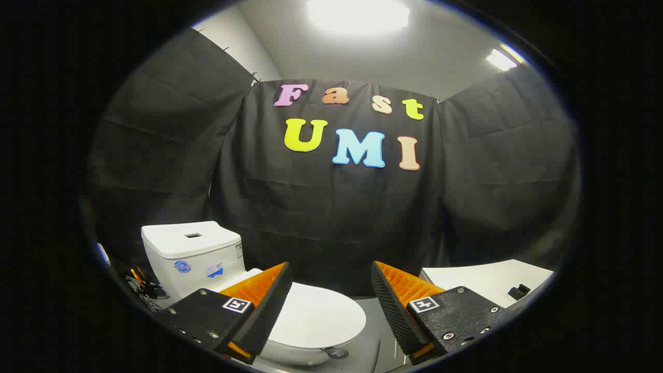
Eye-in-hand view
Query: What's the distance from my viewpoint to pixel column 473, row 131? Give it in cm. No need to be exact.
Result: 83 cm
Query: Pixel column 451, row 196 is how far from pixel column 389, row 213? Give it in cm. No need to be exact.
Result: 45 cm
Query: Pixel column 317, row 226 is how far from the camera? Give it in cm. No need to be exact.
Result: 105 cm
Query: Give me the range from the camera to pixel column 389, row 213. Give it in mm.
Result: 1084 mm
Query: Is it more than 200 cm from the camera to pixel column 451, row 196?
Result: nope
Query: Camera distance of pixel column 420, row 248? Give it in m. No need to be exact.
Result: 1.04 m
